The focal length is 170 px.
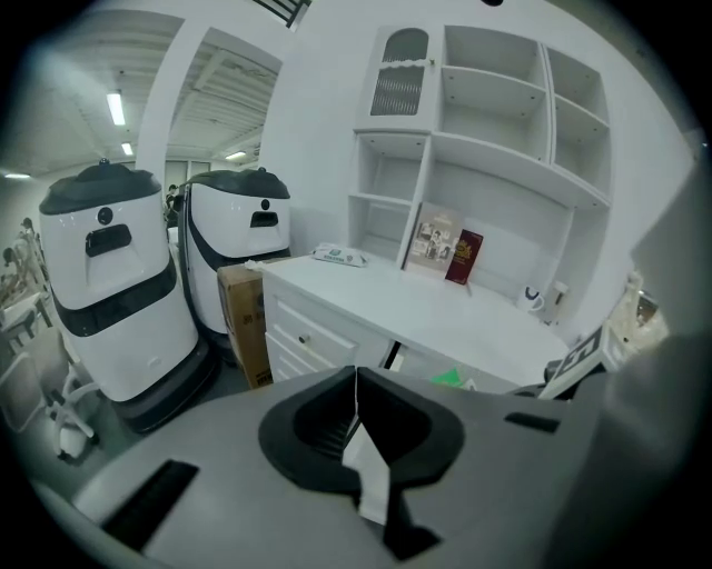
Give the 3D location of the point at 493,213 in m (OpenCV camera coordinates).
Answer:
(0.613, -0.306, 0.590)

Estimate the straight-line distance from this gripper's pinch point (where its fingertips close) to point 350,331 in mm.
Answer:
240

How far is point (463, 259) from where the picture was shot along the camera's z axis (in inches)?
25.32

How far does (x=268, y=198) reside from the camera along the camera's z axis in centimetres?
76.9

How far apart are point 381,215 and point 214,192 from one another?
815mm

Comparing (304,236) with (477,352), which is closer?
(477,352)

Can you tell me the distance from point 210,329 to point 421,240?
1.23 meters

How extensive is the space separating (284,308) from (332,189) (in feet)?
2.79

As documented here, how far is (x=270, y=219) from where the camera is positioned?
835 millimetres

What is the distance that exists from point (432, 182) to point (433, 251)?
0.36 metres

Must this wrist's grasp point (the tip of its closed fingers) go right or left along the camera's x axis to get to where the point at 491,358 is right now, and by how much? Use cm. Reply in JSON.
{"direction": "right", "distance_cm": 25.1}

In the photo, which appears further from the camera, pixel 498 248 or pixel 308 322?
pixel 498 248

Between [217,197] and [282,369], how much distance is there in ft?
2.59

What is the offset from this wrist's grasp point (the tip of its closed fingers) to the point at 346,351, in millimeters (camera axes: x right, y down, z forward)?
(-27, 105, 259)

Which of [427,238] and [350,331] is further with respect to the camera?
[427,238]

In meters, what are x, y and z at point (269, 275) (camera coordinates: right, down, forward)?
(-0.232, -0.021, 0.429)

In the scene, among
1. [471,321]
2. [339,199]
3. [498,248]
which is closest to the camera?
[471,321]

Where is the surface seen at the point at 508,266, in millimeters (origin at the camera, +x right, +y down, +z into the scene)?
(703, -76, 608)

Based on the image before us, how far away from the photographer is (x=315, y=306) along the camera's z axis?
0.37 metres

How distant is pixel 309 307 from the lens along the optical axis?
1.266ft

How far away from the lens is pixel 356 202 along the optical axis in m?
0.72

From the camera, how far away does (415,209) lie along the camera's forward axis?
56.6cm

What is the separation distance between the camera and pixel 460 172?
1.996 feet

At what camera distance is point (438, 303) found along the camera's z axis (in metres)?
0.44

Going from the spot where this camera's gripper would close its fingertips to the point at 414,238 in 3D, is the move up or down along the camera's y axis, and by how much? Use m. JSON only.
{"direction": "up", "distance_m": 0.226}

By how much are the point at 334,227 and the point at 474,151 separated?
83.4cm

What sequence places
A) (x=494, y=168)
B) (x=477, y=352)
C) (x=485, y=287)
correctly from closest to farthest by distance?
(x=477, y=352) < (x=494, y=168) < (x=485, y=287)
